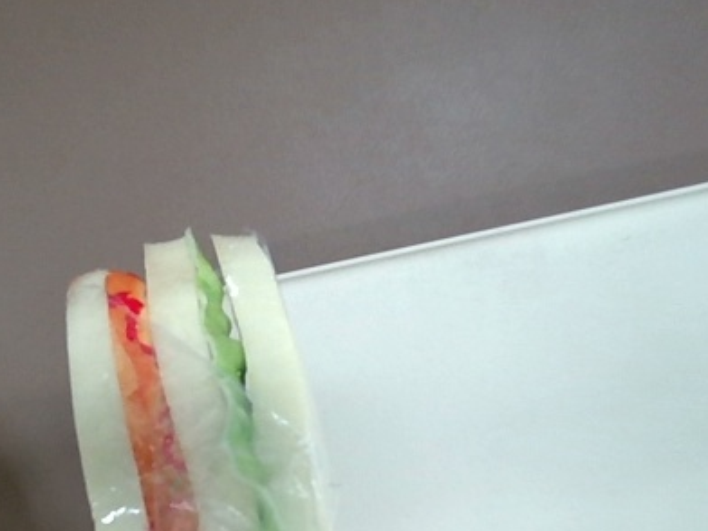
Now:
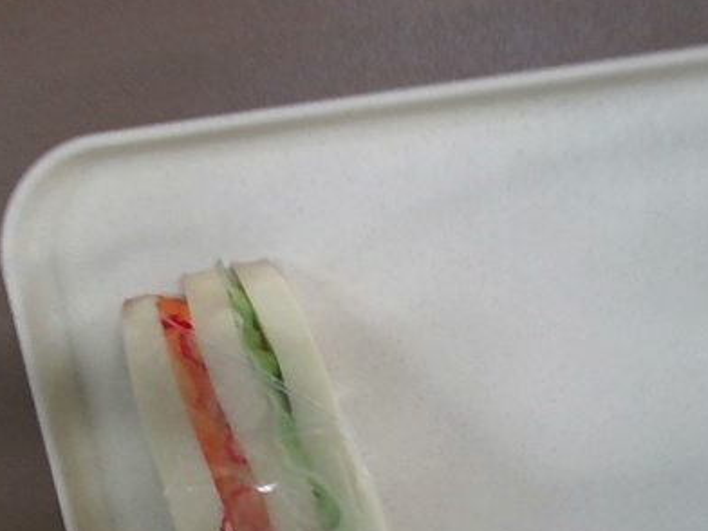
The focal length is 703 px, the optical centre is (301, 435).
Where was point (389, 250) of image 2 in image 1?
[355, 323]
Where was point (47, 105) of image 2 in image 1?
hidden
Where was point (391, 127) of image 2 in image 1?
[351, 268]
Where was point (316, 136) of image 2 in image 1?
[318, 275]
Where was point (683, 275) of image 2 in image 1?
[495, 323]
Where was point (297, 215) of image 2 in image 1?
[311, 311]
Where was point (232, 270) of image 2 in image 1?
moved
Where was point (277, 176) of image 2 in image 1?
[301, 294]
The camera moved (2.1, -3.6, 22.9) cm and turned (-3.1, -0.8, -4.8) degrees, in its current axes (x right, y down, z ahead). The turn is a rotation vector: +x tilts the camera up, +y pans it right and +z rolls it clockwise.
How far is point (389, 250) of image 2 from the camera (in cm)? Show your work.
In image 1: (355, 323)
Lens distortion: small
With the camera's turn undone = (355, 323) rotated by (3.1, 0.8, 4.8) degrees = (376, 289)
Parallax in y = 289 − 250 = 39 px
Pixels from centre = 289 − 435 = -146 px
Depth = (focal length × move down − pixels from centre × move ahead) / parallax = (703 × (-3.6) − (-146) × 22.9) / 39 = (-2530.8 − (-3343.4)) / 39 = 812.6 / 39 = 20.8 cm
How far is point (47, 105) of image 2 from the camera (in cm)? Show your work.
In image 1: hidden, so can't triangulate
Depth by eye ≈ 19.9 cm
